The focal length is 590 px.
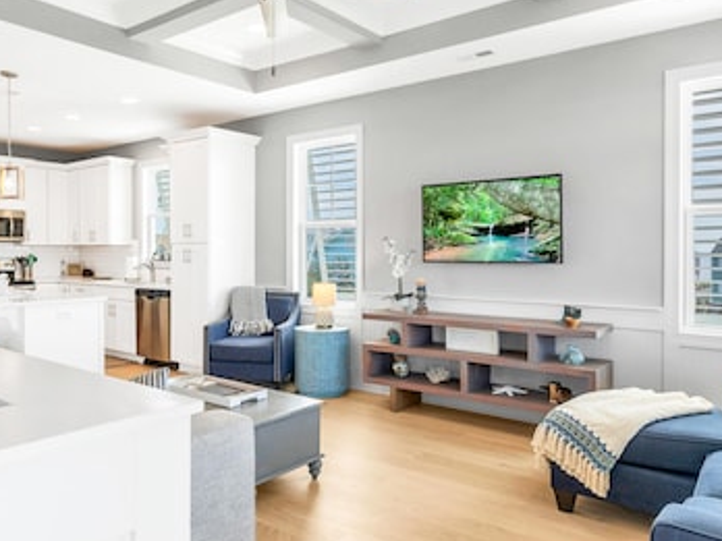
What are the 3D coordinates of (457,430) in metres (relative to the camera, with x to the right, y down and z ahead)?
(0.65, 1.08, 4.07)

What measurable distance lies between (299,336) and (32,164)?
14.4 feet

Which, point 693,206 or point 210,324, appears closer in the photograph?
point 693,206

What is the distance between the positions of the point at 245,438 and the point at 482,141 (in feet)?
10.4

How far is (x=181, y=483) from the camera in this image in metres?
1.00

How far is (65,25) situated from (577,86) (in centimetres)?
336

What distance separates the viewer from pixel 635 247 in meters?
3.86

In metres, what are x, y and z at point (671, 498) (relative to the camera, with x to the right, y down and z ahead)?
(1.29, 0.95, 2.54)

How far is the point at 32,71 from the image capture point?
4.27 meters

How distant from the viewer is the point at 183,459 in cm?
100

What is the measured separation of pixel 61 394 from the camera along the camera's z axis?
3.47 ft

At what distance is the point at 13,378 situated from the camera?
46.8 inches

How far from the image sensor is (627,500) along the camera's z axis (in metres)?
2.67

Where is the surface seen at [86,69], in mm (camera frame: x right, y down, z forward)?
(-2009, -1469, 4246)

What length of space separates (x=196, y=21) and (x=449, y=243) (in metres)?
2.36

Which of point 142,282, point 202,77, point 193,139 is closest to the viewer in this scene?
point 202,77

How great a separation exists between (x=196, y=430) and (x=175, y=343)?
4245 millimetres

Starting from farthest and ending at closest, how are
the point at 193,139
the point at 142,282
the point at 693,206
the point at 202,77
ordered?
the point at 142,282, the point at 193,139, the point at 202,77, the point at 693,206

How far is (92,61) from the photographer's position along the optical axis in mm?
4078

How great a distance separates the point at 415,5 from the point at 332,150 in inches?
69.0

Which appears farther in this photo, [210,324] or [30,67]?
[210,324]

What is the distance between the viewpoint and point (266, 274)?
5.81 meters
